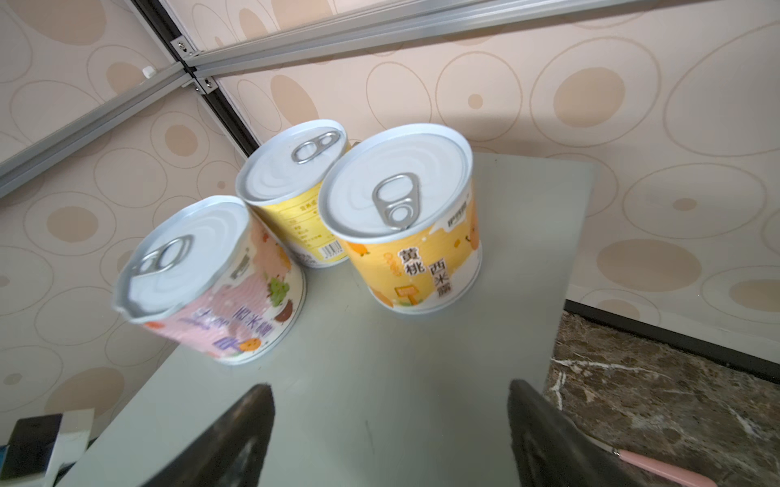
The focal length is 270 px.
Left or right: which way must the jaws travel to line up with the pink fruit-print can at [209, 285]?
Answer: left
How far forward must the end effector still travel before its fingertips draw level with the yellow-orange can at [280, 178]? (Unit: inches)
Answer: 4.0 in
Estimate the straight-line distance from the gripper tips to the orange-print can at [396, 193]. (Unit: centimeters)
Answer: 7.7 cm
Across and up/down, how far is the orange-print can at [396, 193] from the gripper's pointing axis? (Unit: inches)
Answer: right 0.2 in / up 2.0 in
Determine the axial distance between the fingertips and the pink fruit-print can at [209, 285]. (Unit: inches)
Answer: 1.7 in
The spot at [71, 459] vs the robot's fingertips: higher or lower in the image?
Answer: lower
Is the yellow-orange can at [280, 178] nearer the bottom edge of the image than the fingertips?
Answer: no
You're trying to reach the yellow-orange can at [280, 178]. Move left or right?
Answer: left
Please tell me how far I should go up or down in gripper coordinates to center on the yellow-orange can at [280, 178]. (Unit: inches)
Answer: up 1.8 in
